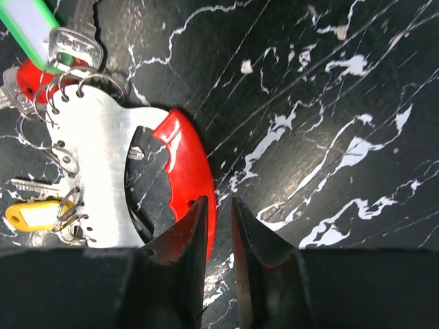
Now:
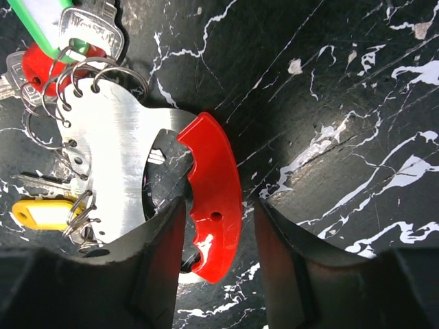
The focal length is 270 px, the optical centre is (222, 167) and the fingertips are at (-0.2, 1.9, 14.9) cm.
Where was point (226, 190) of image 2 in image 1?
[199, 179]
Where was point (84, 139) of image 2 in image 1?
[71, 140]
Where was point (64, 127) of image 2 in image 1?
[54, 130]
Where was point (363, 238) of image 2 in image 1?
[326, 218]
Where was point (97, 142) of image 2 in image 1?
[83, 142]
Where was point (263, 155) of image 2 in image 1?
[228, 146]
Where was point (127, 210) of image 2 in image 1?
[113, 204]
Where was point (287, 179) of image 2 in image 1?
[252, 166]
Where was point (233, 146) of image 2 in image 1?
[202, 139]
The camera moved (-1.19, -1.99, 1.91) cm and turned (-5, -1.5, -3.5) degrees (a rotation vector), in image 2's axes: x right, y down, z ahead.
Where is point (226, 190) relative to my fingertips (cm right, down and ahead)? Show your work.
Match in image 1: (199, 179)
Lens distortion: small
Corrected for the turn = (199, 179) rotated by (5, 1.5, 3.5) degrees = (206, 154)
Disparity in y = 154 - 190 = -36 px
Pixels from centre = 154 - 167 = -13 px
Depth = (focal length * move down - pixels from centre * move ahead) / disparity = (270 * (-1.99) - (-13) * 1.91) / (-36) = (-537.3 - (-24.83)) / (-36) = -512.47 / (-36) = 14.2 cm
Right of the camera = (x - centre x) * depth / focal length = (226 - 222) * 14.2 / 270 = 0.2 cm
Down from the camera = (y - centre y) * depth / focal length = (190 - 167) * 14.2 / 270 = 1.2 cm
Offset = (right, down, depth) - fingertips = (0.2, 1.2, 14.2) - (-0.2, 1.9, 14.9) = (0.4, -0.7, -0.7) cm
Between the fingers? maybe
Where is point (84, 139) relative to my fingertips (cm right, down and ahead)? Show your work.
Match in image 1: (71, 140)
Lens distortion: small
Corrected for the turn = (71, 140) rotated by (5, 1.5, 3.5) degrees = (81, 107)
Disparity in y = 107 - 139 = -32 px
Pixels from centre = 107 - 167 = -60 px
Depth = (focal length * move down - pixels from centre * move ahead) / disparity = (270 * (-1.99) - (-60) * 1.91) / (-32) = (-537.3 - (-114.6)) / (-32) = -422.7 / (-32) = 13.2 cm
Right of the camera = (x - centre x) * depth / focal length = (84 - 222) * 13.2 / 270 = -6.7 cm
Down from the camera = (y - centre y) * depth / focal length = (139 - 167) * 13.2 / 270 = -1.4 cm
Offset = (right, down, depth) - fingertips = (-6.7, -1.4, 13.2) - (-0.2, 1.9, 14.9) = (-6.5, -3.3, -1.7) cm
Between the fingers? no
